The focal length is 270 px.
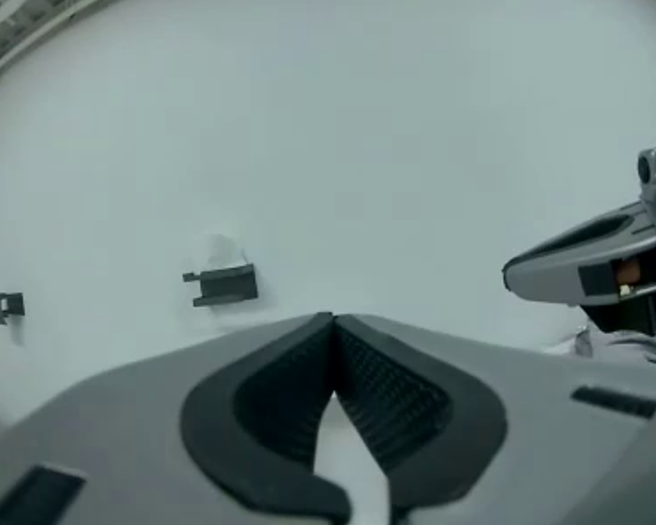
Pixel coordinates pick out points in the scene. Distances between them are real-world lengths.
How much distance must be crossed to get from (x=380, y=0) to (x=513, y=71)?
1.893ft

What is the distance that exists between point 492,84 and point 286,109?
28.20 inches

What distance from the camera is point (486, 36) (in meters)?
0.668

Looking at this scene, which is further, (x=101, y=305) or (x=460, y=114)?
(x=101, y=305)

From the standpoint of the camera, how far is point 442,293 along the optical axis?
0.733 meters

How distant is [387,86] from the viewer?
0.703 m

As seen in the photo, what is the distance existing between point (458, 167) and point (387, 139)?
9.16 inches

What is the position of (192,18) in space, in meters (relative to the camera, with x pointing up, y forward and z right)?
(0.946, 0.716, -0.574)

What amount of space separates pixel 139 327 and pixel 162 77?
89.1 centimetres

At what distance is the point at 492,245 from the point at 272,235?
64.0 centimetres

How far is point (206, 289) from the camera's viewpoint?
0.742m

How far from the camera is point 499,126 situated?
27.30 inches

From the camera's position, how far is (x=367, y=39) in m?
0.694

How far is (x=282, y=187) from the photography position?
738 millimetres

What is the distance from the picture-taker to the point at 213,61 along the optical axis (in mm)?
724

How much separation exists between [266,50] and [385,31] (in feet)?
1.427

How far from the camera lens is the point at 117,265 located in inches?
30.85

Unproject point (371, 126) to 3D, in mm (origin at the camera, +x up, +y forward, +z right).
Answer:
(399, 715, 132)

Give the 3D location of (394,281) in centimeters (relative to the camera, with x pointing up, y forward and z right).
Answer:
(-5.5, 73.8, 18.2)
